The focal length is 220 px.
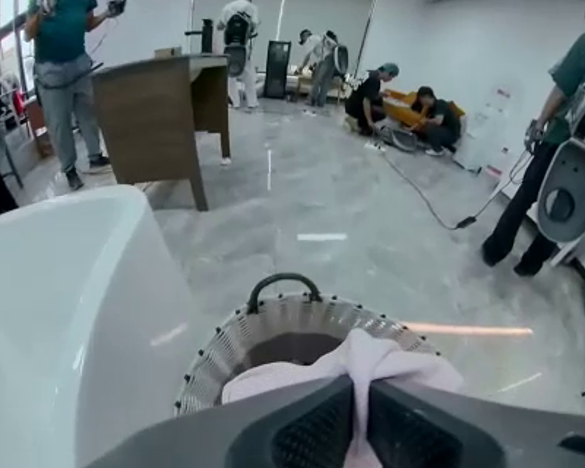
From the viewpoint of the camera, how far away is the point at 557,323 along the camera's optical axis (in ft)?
2.09

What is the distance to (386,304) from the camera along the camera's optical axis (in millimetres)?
824

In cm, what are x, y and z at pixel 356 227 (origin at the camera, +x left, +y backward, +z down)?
(-35.3, -121.2, -4.2)

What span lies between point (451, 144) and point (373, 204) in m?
2.13

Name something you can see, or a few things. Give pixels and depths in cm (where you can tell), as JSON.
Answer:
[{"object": "basket", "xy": [215, 350], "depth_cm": 34.8}, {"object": "cloth", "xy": [363, 370]}]

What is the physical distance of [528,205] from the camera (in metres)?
0.77

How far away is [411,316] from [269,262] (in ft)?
2.16

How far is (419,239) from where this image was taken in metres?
1.17

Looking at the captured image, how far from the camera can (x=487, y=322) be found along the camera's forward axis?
72.1 centimetres

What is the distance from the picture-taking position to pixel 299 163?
5.986 ft

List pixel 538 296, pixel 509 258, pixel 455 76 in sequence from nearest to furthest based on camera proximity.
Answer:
pixel 538 296 → pixel 509 258 → pixel 455 76

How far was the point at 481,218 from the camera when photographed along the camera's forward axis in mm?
1432

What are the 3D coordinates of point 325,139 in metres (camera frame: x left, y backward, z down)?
(-0.322, -2.366, -1.041)

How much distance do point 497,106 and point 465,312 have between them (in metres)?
2.76

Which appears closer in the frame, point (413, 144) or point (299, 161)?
point (299, 161)

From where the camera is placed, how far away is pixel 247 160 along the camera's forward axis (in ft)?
5.92

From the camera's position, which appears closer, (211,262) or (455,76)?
(211,262)

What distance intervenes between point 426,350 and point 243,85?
4069 millimetres
